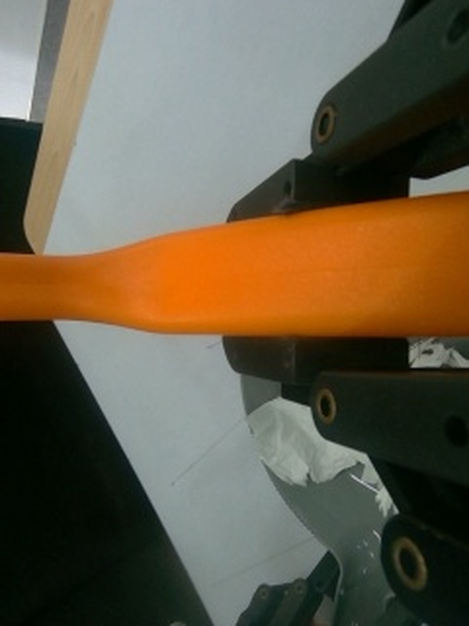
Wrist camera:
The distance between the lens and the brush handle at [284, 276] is 0.079 meters.
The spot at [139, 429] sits 0.409 meters from the camera.
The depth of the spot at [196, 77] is 0.284 meters.
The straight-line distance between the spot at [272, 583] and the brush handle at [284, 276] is 0.318 meters.
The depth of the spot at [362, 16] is 0.206 meters.
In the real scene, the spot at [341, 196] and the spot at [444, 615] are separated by 0.065 meters, point to point.
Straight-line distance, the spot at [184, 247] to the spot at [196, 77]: 0.240 meters.
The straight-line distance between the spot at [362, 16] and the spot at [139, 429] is 0.359 meters.
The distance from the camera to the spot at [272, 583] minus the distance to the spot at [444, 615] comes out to 0.264 meters.
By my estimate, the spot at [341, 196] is 0.079 meters from the camera.
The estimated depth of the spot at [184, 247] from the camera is 0.090 meters.
